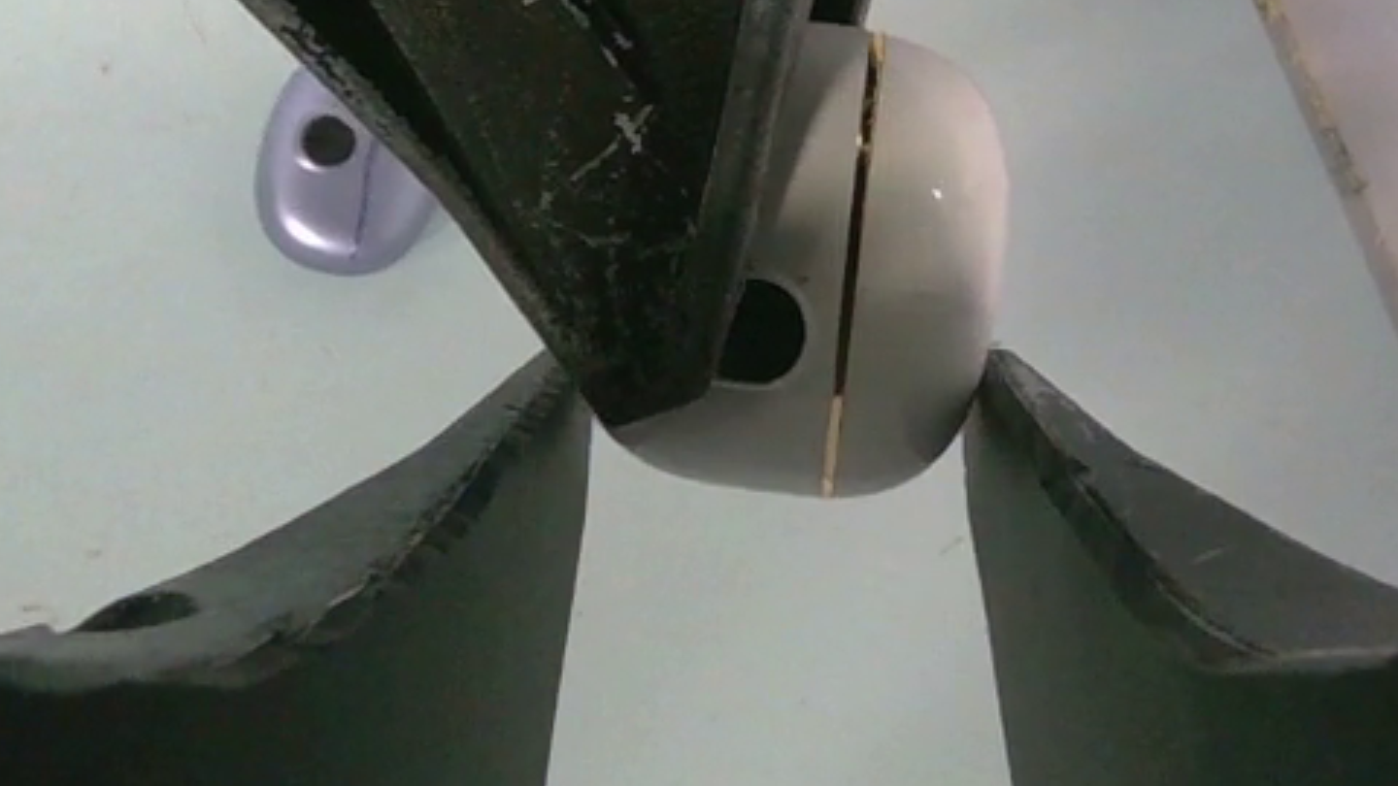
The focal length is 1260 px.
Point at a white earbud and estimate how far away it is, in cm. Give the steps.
Position in the image: (825, 417)
Edges: (763, 486), (956, 68)
Span in pixels = sqrt((956 - 763)^2 + (486 - 68)^2) = 460 px
Actual span ≈ 4.8 cm
Depth = focal length * actual span / span in pixels = 1260 * 4.8 / 460 = 13.1 cm
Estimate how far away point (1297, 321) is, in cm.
50.2
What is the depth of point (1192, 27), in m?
0.509
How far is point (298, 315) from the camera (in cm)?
34.7
